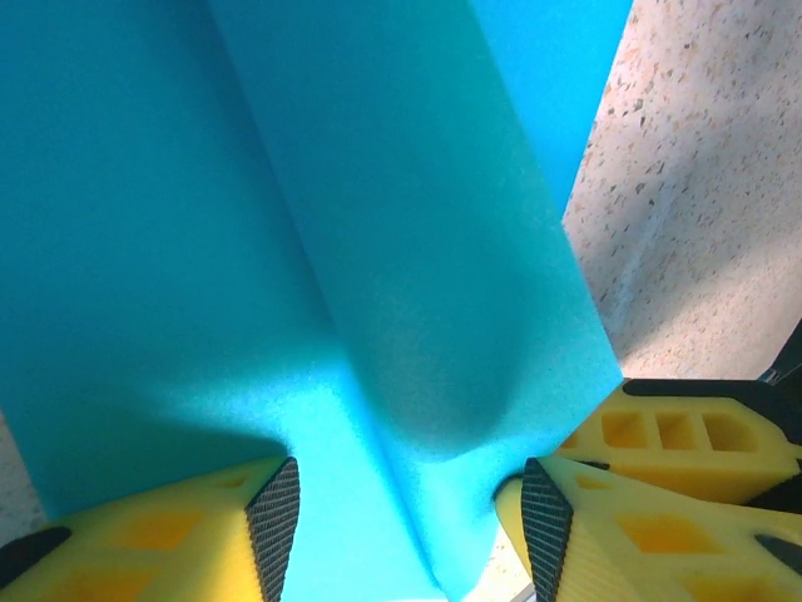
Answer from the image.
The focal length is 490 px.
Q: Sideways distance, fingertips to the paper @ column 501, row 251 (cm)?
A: 1.7 centimeters to the right
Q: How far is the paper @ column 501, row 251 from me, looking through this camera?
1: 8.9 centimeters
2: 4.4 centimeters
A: 1: 8.9 centimeters
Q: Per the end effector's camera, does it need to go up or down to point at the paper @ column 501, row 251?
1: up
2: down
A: 1: up
